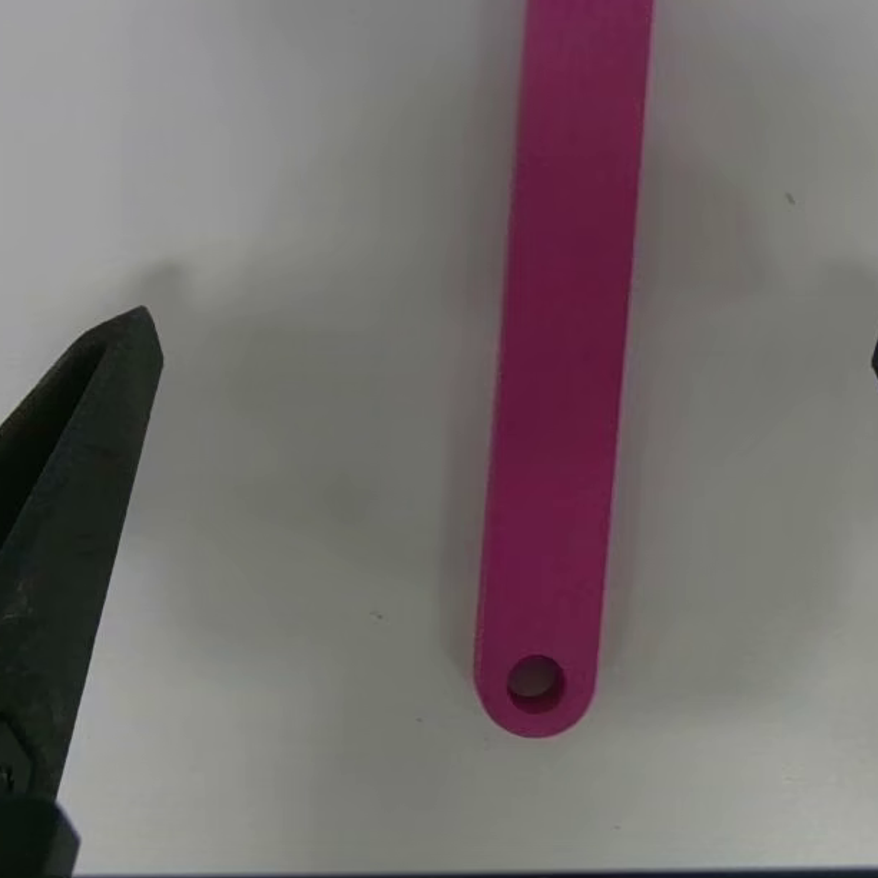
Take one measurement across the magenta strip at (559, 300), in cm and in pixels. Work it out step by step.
Real size: about 1.8 cm
Opposite edges: (503, 296), (628, 306)
Apparent size = sqrt((628 - 503)^2 + (306 - 296)^2) = 125 px
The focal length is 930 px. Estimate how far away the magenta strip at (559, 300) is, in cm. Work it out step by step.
Depth = focal length * real size / apparent size = 930 * 1.8 / 125 = 13.4 cm
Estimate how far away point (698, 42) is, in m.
0.142
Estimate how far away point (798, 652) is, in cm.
14.5
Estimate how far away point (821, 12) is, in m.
0.142
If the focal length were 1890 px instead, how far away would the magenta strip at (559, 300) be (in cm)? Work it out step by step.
Depth = focal length * real size / apparent size = 1890 * 1.8 / 125 = 27.2 cm
